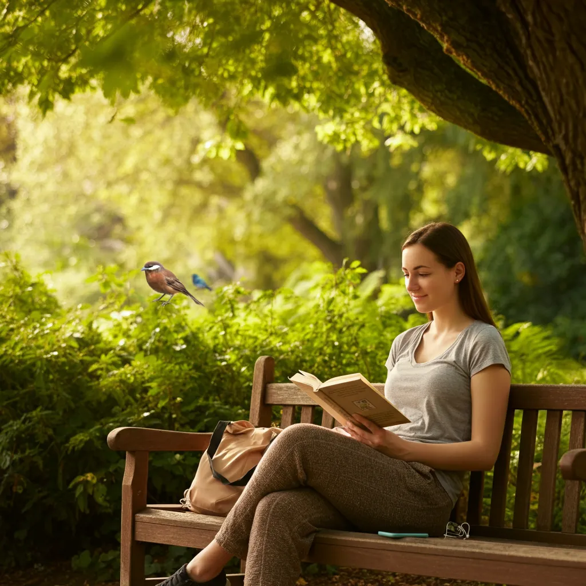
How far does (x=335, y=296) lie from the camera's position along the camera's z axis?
975cm

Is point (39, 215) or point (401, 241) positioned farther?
point (39, 215)

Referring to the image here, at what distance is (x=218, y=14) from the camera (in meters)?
9.58

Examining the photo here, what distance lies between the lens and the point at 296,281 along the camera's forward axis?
22172mm

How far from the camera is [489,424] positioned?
18.6 ft

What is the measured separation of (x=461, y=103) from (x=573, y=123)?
184 centimetres

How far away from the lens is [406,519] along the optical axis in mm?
5562

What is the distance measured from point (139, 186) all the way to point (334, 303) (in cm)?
3069

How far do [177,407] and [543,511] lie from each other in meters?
3.45

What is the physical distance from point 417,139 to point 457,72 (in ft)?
68.0

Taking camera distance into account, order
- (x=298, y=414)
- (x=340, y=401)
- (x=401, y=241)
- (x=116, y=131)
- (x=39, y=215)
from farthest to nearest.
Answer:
(x=39, y=215), (x=116, y=131), (x=401, y=241), (x=298, y=414), (x=340, y=401)

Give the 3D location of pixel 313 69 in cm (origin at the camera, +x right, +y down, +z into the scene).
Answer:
(15, -168, 1198)

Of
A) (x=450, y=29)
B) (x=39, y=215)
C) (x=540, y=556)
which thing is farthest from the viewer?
(x=39, y=215)

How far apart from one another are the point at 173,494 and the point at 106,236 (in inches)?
2387

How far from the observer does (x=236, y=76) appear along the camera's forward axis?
1127 cm

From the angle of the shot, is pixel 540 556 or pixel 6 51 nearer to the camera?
pixel 540 556

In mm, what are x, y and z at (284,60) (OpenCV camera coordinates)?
(-54, -1499, 10312)

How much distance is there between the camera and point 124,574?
260 inches

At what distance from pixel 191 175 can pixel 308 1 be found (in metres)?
30.9

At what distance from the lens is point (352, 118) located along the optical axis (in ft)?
44.7

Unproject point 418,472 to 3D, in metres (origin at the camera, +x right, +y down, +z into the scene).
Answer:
(0.45, 0.64, 5.69)

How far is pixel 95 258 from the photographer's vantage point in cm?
4887

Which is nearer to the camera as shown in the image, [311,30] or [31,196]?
[311,30]
